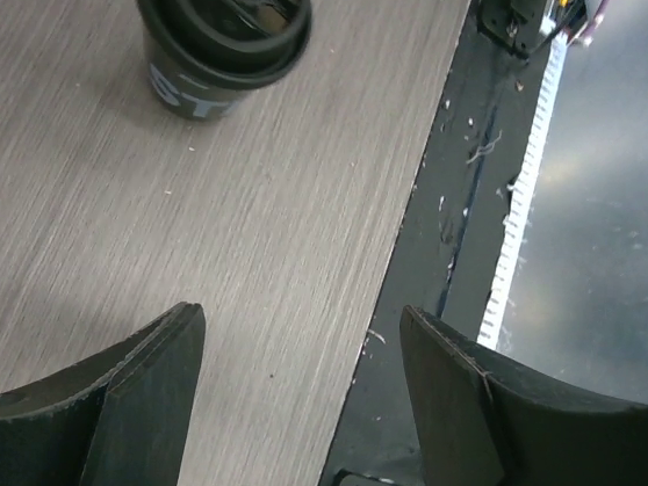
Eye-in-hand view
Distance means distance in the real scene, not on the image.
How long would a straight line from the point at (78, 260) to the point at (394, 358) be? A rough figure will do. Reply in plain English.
Between the point at (78, 260) and the point at (394, 358), the distance is 24 cm.
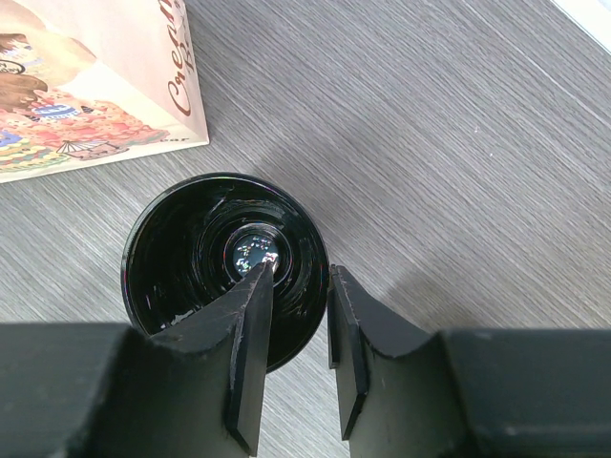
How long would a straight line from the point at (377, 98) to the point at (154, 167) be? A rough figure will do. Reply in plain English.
Between the point at (377, 98) and the point at (154, 167), the distance is 18 cm.
